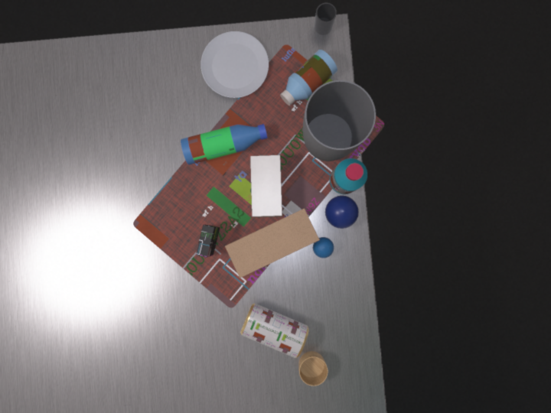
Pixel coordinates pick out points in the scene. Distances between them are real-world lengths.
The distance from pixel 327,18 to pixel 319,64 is 5.3 inches.
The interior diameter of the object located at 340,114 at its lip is 4.5 inches.
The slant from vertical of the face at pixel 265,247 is 90 deg.
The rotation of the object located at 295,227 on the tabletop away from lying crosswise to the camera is 25 deg.
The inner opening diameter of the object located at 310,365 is 2.1 inches.
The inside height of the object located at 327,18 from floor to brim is 2.1 inches.
